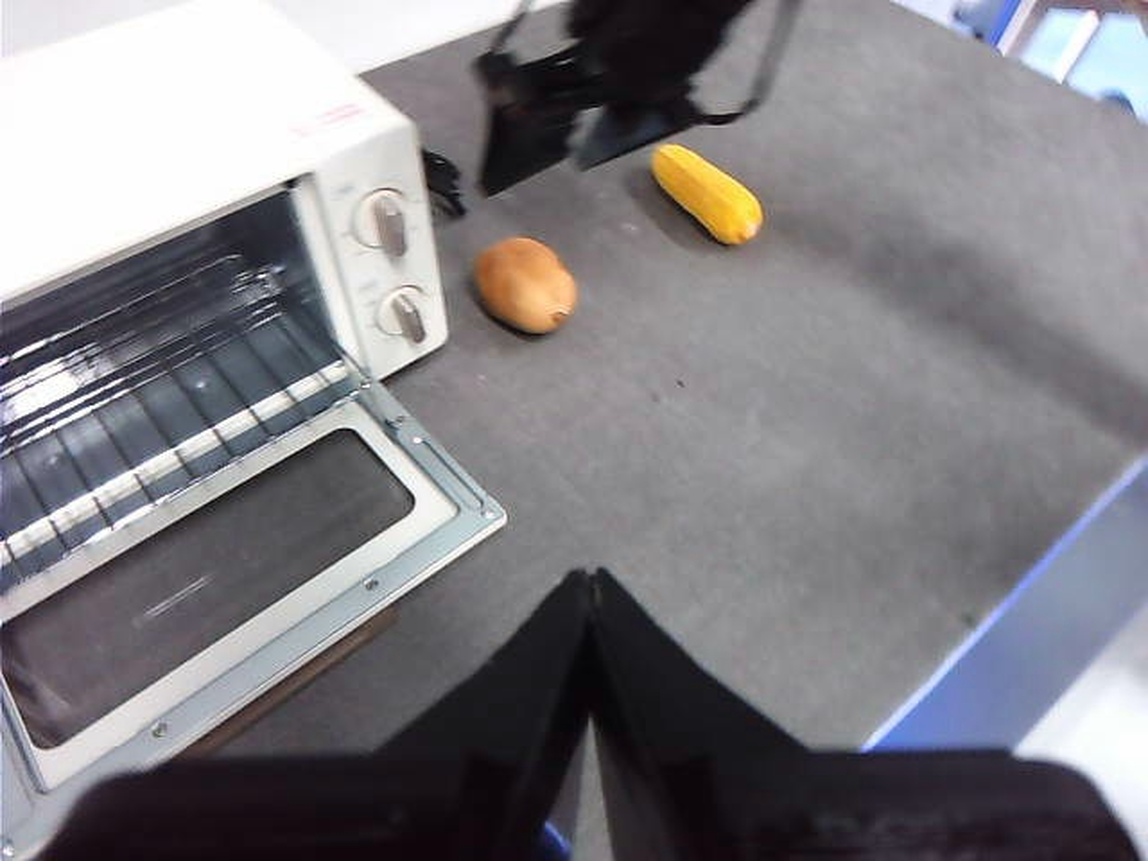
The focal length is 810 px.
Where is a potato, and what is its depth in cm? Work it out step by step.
Location: (522, 286)
Endpoints: (486, 247), (562, 323)
Size in pixels = √((562 − 486)² + (323 − 247)²) = 107 px
True size ≈ 8.5 cm
Depth = focal length × true size / size in pixels = 810 × 8.5 / 107 = 64.3 cm
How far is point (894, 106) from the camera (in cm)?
83.9
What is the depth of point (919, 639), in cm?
48.8
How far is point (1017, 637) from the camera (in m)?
0.492
